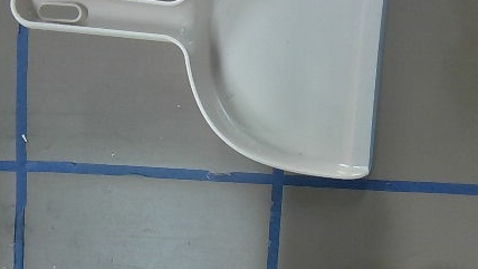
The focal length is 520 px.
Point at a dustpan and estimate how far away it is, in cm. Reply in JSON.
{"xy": [297, 51], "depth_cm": 46.1}
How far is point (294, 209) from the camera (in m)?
0.481
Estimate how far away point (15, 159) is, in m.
0.489
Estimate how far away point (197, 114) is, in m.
0.479
